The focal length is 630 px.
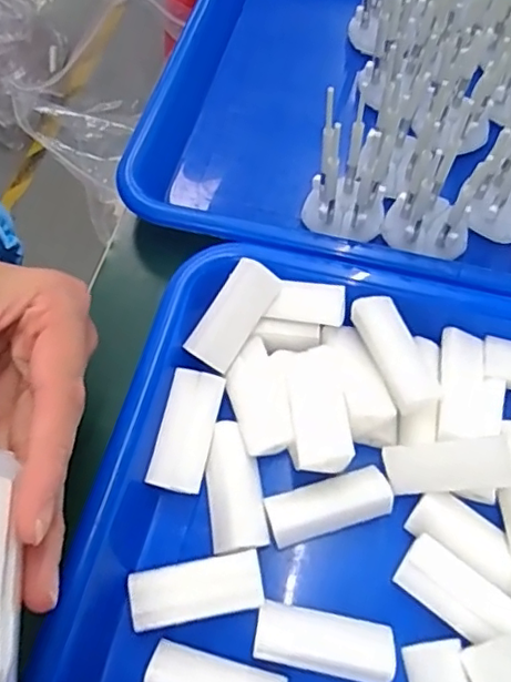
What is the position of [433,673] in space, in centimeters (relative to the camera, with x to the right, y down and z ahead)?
(5.8, 10.7, 22.6)

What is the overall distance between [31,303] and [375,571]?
6.13 inches

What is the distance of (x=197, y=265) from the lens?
0.273m

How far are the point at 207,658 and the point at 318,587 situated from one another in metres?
0.045

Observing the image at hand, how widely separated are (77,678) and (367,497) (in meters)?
0.120

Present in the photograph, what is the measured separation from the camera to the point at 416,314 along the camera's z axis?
26.7cm

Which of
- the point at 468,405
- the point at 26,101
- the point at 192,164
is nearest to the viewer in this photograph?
the point at 468,405

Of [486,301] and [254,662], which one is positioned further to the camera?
[486,301]

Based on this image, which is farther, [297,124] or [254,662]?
[297,124]

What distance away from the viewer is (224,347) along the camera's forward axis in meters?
0.262

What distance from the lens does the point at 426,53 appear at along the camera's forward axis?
0.334m

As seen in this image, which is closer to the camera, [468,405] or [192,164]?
[468,405]

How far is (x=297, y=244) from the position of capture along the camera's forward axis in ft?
0.909

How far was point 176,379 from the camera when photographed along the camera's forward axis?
259mm

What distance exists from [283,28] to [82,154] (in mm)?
450

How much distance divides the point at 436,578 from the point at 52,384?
0.479ft

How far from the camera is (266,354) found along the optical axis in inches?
10.41

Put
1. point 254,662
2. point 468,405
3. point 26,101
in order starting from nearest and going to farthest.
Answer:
point 254,662
point 468,405
point 26,101

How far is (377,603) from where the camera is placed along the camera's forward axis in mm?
240

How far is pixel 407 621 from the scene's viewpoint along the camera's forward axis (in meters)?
0.236

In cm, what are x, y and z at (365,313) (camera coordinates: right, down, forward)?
(4.3, -1.2, 25.4)

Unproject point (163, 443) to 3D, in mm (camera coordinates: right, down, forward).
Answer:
(-36, 38, 251)
